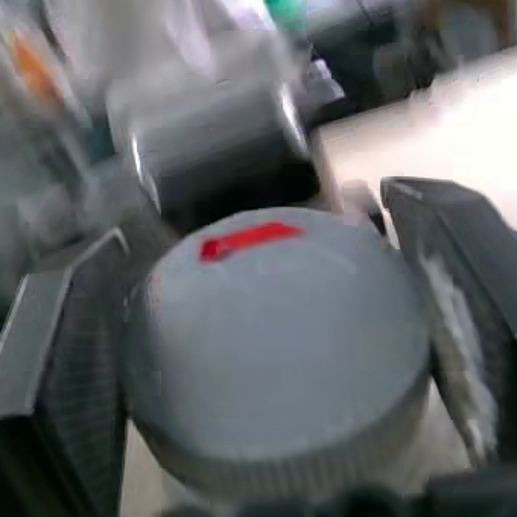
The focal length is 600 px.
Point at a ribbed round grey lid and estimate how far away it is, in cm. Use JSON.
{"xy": [279, 352], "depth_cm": 8.1}
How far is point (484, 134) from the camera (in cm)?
53.1
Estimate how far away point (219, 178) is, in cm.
13.2
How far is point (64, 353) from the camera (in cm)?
7.2
